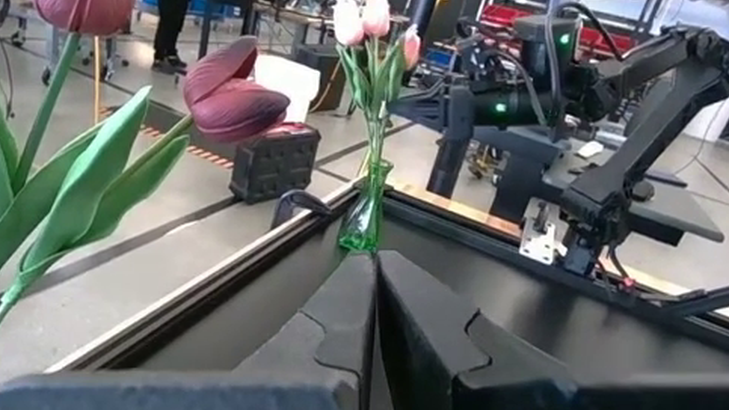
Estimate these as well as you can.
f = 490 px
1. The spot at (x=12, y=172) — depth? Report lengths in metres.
Looks like 0.178 metres.
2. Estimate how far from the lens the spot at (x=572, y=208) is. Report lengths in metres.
0.751 metres from the camera.
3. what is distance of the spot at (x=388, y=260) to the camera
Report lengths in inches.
3.9 inches, roughly.
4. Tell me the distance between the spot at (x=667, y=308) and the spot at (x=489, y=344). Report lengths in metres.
0.788 metres or so.
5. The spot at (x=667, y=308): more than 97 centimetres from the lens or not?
Nope.
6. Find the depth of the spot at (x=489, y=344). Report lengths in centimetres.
The spot at (x=489, y=344) sits about 6.6 centimetres away.
